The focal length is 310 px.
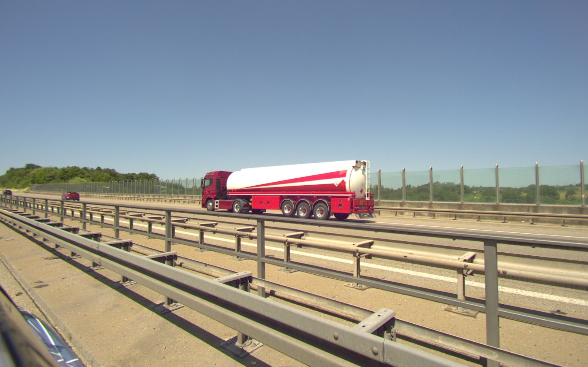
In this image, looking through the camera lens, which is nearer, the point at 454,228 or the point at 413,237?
the point at 413,237

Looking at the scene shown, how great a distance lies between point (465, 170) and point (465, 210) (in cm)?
261

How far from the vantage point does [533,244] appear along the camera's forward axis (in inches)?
391

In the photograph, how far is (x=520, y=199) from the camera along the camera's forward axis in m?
18.7

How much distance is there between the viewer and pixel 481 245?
9.57 meters

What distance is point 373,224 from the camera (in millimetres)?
17144

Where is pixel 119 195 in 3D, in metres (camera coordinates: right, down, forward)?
(-34.43, 2.57, 61.92)

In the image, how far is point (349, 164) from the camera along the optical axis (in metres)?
17.2

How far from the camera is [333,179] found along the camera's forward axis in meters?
17.4

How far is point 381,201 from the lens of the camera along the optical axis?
15.3 meters

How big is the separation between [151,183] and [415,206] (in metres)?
44.8

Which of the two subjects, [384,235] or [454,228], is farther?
[454,228]

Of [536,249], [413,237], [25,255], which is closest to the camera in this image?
[25,255]

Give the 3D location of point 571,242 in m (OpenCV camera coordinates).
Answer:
(9.96, 2.05, 10.79)

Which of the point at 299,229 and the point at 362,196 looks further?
the point at 362,196

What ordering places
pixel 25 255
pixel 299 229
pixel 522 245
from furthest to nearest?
pixel 299 229
pixel 522 245
pixel 25 255

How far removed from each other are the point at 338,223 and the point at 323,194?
1817mm

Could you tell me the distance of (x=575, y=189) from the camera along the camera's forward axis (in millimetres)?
17049

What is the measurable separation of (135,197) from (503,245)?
58.1m

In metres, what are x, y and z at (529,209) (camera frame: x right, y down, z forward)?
(14.26, 1.58, 18.17)

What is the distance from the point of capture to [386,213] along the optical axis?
15.3m

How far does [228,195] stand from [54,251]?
17006 millimetres

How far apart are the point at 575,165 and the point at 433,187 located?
7.59 m
